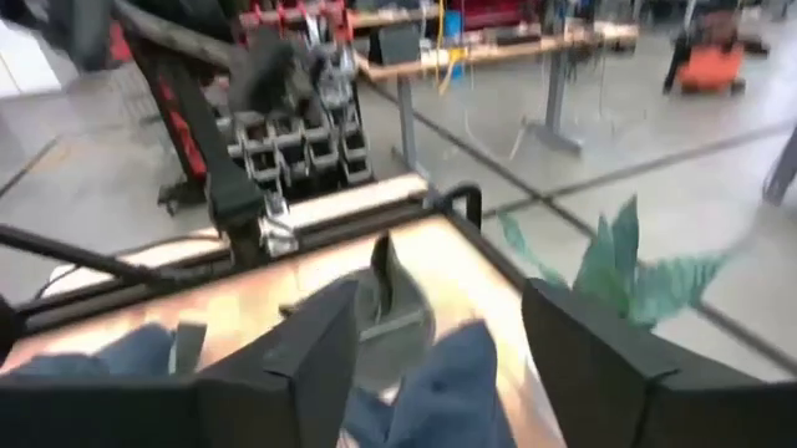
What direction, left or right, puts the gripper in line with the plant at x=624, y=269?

Right.

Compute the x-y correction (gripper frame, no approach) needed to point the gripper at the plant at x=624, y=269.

Right by 16.9 cm, then down by 8.9 cm.

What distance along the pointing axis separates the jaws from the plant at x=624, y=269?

19.1 cm.

